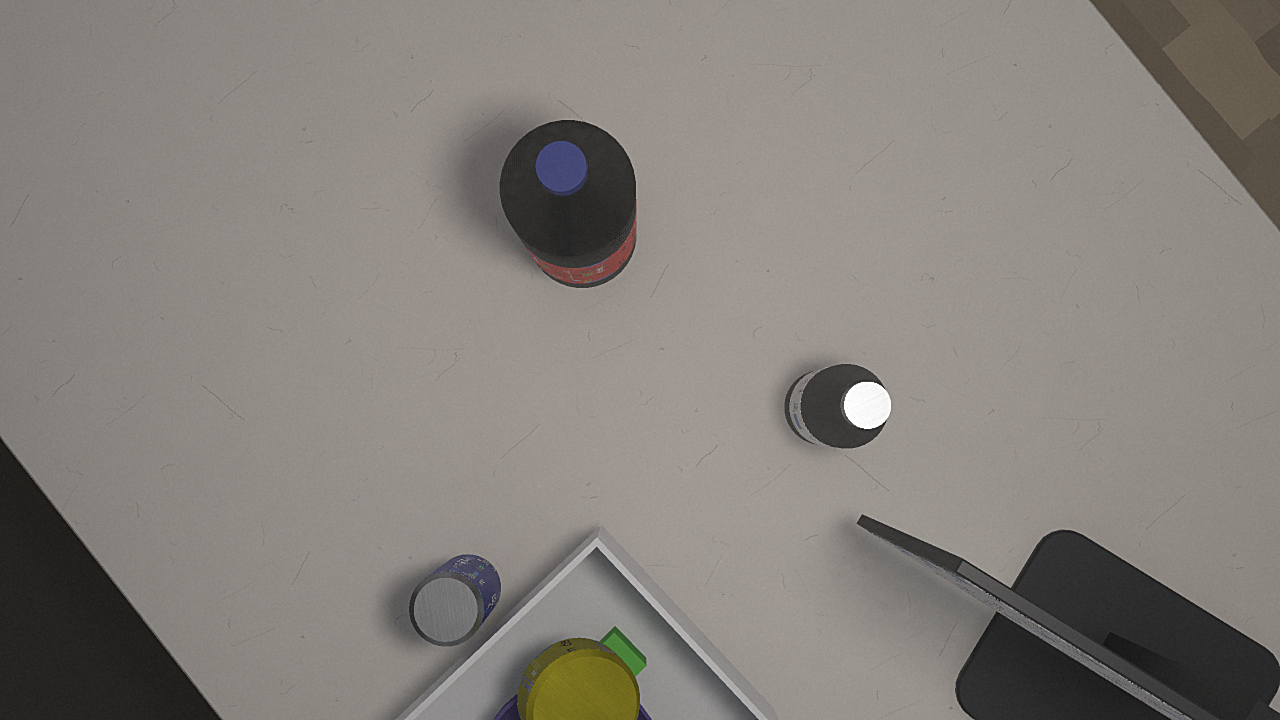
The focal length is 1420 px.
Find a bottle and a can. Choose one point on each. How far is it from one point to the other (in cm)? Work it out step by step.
Bottle: pixel (572, 201), depth ≈ 86.6 cm
Can: pixel (455, 600), depth ≈ 100.4 cm
Offset across the image ≈ 28.0 cm
Depth offset = 100.4 − 86.6 = 13.8 cm
Total distance = √(offset across the image² + depth offset²) = √(28.0² + 13.8²) = 31.2 cm
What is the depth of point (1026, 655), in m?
1.13
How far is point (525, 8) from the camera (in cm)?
115.7
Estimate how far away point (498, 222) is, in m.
1.15
